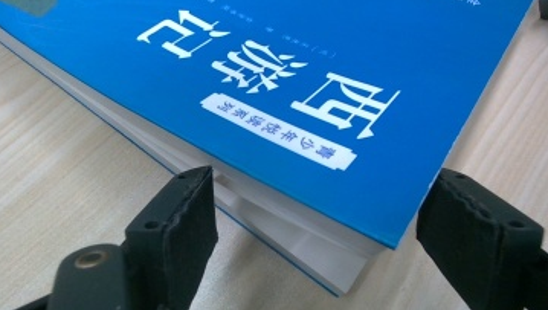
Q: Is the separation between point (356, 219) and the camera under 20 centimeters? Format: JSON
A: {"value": true}
